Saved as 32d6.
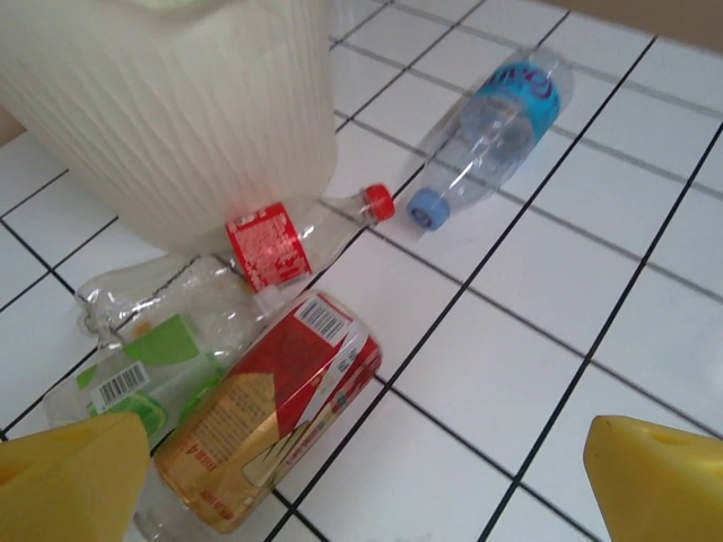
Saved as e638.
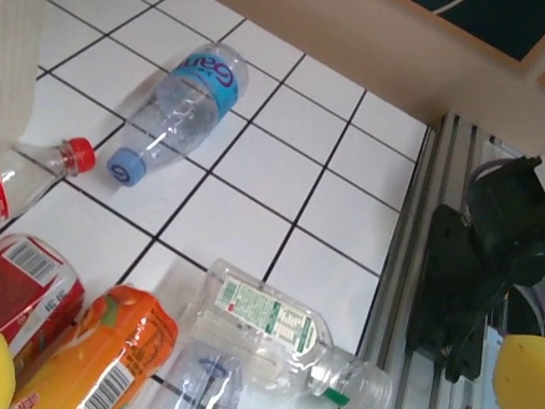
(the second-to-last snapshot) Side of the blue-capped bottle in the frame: right.
